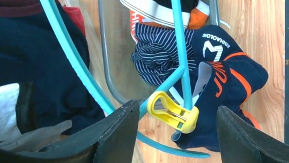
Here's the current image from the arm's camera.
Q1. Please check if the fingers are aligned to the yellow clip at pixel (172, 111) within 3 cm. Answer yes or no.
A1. Yes

